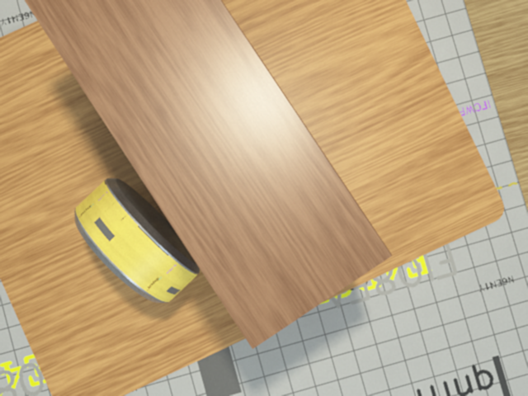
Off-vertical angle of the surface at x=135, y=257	75°
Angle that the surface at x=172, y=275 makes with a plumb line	40°
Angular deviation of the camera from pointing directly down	3°
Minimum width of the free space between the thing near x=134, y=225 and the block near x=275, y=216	1.3 centimetres
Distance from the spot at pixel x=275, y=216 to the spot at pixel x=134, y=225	10.5 centimetres
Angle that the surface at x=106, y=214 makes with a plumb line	63°
